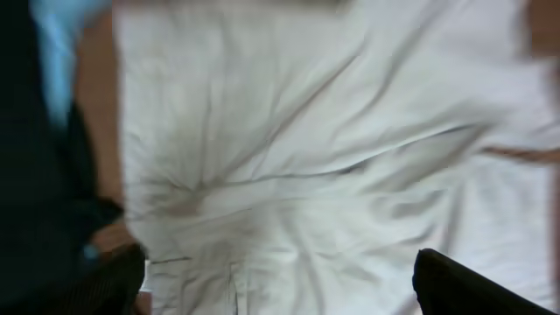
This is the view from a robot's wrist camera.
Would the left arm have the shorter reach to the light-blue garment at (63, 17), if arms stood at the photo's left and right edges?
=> yes
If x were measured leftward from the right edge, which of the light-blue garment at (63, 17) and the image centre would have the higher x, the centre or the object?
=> the object
